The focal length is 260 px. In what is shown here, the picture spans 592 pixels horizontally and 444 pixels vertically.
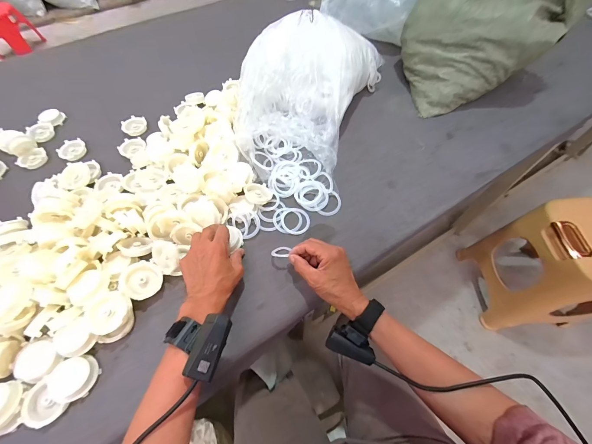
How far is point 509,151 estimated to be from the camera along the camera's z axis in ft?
1.996

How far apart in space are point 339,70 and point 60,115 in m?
0.720

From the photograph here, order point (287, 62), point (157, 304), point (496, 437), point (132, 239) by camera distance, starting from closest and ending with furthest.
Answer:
point (496, 437) < point (157, 304) < point (132, 239) < point (287, 62)

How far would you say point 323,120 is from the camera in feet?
1.914

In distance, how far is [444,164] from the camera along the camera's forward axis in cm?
60.3

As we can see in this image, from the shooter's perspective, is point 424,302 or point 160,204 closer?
point 160,204

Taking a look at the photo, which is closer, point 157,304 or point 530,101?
point 157,304

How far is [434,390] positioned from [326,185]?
15.05 inches

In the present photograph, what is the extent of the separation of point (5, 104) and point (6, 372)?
97.6 cm

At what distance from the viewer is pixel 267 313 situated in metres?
0.424

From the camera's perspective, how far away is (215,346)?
30.4 centimetres

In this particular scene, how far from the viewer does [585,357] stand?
1030 mm

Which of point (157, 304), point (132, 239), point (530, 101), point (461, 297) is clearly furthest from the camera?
point (461, 297)

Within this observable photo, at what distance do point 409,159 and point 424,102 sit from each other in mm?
191

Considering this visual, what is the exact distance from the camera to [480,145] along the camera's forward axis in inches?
24.45

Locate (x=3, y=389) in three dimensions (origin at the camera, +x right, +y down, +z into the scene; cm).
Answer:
(-39.7, 22.7, 35.9)

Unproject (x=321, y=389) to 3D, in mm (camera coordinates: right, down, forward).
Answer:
(94, 618, 979)

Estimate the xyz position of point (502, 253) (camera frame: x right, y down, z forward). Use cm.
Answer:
(102.3, 15.5, 130.9)

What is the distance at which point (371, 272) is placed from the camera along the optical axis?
123.0 cm

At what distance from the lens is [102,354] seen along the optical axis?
1.325 ft

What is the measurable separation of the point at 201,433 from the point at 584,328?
143.3cm

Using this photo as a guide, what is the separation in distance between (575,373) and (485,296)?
402 millimetres

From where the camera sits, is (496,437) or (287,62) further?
(287,62)
